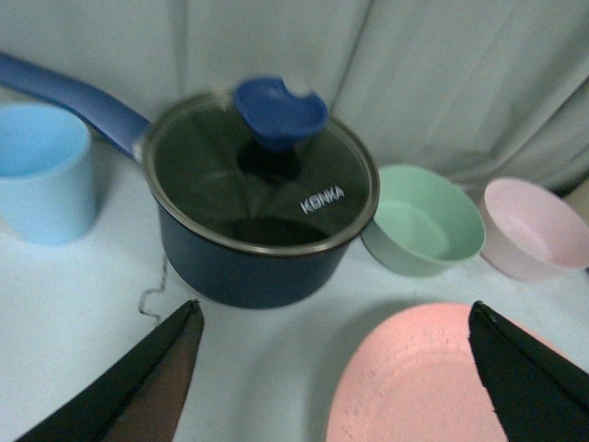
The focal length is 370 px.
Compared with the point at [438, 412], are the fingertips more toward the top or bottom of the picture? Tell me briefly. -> The fingertips are closer to the top edge than the point at [438, 412].
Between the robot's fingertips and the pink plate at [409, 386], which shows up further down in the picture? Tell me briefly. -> In the picture, the pink plate at [409, 386] appears further down.
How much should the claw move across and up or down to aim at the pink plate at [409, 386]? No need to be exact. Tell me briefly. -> Just 3 inches right and 6 inches down.
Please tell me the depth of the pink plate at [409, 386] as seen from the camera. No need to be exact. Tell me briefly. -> Around 10 inches.
